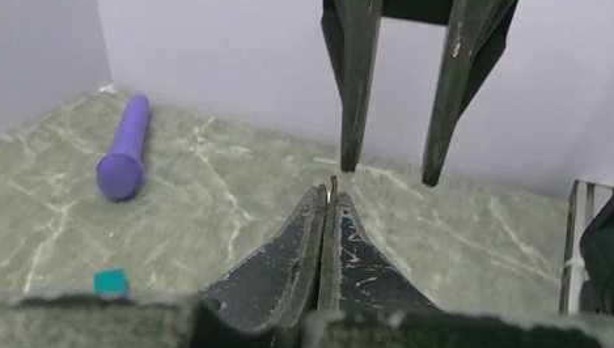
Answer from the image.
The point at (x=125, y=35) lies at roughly 86.8 centimeters from the camera.
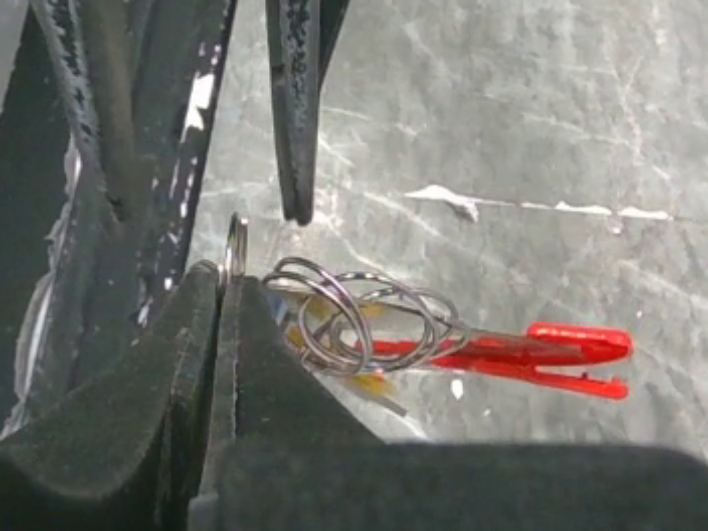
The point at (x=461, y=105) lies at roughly 41.7 centimeters from the camera.
